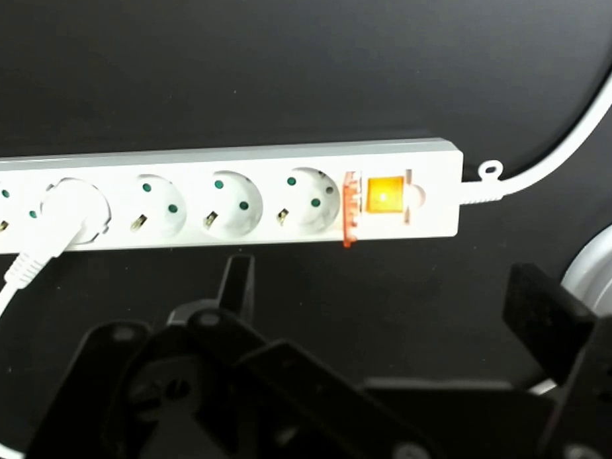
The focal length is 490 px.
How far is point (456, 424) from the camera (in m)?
0.086
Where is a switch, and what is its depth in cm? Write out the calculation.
Pixel: (385, 194)
Endpoints: (366, 195), (403, 195)
Size in the image = 403 − 366 = 37 px
Actual size ≈ 2.0 cm
Distance from the camera = focal length × actual size ÷ size in the image = 490 × 2.0 ÷ 37 = 26.5 cm
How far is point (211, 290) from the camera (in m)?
0.328
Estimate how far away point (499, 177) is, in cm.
29.7
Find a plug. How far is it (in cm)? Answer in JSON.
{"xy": [65, 223], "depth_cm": 27.8}
